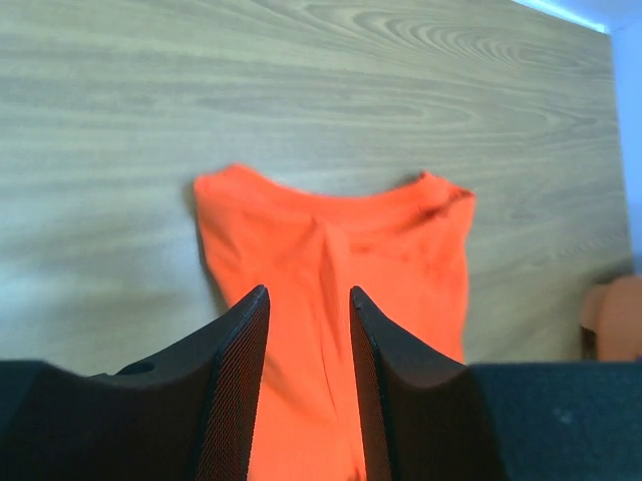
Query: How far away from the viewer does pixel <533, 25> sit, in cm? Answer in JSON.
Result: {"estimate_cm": 46.1}
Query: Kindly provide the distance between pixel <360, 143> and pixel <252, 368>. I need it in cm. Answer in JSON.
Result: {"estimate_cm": 24.1}
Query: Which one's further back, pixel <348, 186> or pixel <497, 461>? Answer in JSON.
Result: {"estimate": "pixel <348, 186>"}
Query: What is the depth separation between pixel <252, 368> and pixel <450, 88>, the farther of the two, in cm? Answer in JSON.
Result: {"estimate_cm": 26.8}
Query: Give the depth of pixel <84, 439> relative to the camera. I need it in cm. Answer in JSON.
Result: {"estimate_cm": 4.1}
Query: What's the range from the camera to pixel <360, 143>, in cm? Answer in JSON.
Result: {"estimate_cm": 31.4}
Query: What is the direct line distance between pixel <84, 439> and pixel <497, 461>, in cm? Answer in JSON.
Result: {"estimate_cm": 4.0}
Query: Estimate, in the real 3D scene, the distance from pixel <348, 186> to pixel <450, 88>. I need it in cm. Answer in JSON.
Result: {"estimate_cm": 16.3}
